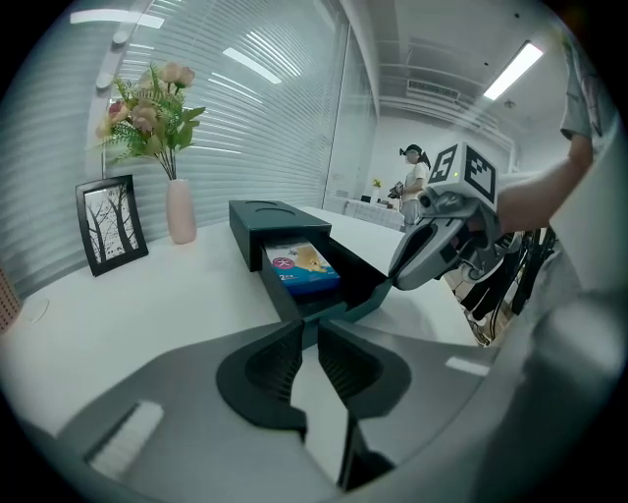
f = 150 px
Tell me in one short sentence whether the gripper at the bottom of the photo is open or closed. The gripper is slightly open.
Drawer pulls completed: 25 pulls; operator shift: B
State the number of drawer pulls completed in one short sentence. 25 drawer pulls have been completed.
Depth check: which is nearer the camera, the package at <301, 266> or the spot at <313, 375>? The spot at <313, 375> is closer to the camera.
What is the depth value of the spot at <290, 131>? Answer in mm. Around 542 mm.
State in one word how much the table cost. Unknown
How far does the camera sit from the spot at <255, 261>? Answer in mm. 215 mm from the camera.
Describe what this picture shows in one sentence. A hand-held gripper is at the open drawer of a dark box with a blue package inside, near a pink vase of flowers and a black picture frame, with a person in the background.
